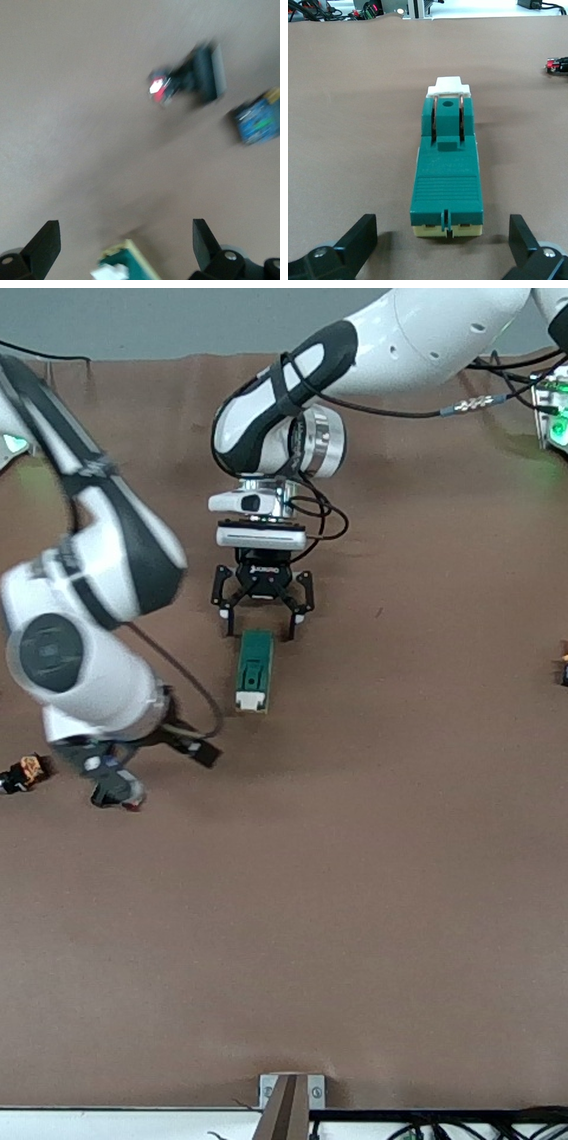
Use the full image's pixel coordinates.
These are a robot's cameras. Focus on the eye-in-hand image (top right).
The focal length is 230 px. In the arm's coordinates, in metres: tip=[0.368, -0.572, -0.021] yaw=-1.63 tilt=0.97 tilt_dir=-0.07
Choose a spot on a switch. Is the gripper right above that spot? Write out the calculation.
Switch: pixel (447, 169)
Going straight down, the gripper lands at: (443, 228)
Gap right in the picture ≈ 0.004 m
Gap up in the picture ≈ 0.019 m
Picture right, in the arm's axes = (cos(yaw), sin(yaw)) = (cos(-1.63), sin(-1.63)) = (-0.059, -0.998)
Picture up, in the arm's axes = (-sin(yaw), cos(yaw)) = (0.998, -0.059)
Move = gap right * picture right + gap up * picture up = 0.004 * (-0.059, -0.998) + 0.019 * (0.998, -0.059) = (0.019, -0.005) m
Target = tip + move = (0.368, -0.572) + (0.019, -0.005) = (0.387, -0.577) m
Length of the move = sqrt(0.019^2 + (-0.005)^2) = 0.01965 m
Lined up (within 0.02 m)? 0.01965 < 0.02, so yes
